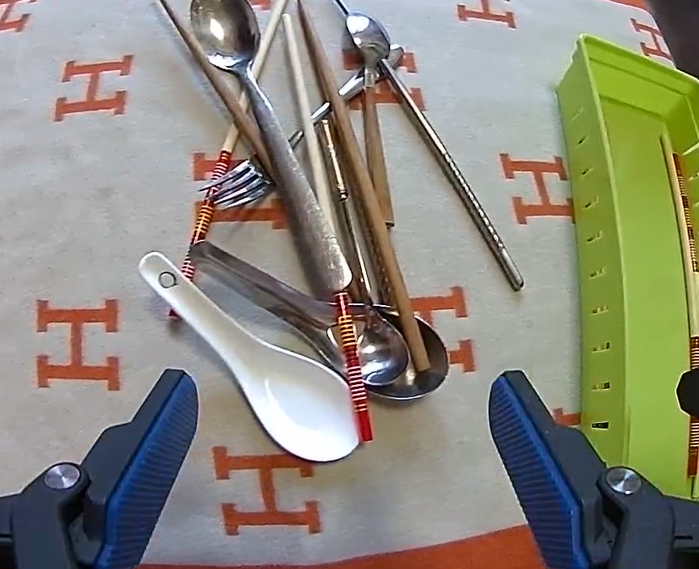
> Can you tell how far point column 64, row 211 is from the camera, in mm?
226 millimetres
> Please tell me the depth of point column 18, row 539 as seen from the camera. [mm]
59 millimetres
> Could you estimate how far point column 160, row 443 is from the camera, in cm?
9.4 centimetres
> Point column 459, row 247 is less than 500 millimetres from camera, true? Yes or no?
yes
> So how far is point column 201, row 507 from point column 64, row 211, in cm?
16.3 centimetres
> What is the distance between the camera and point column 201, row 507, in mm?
205 millimetres
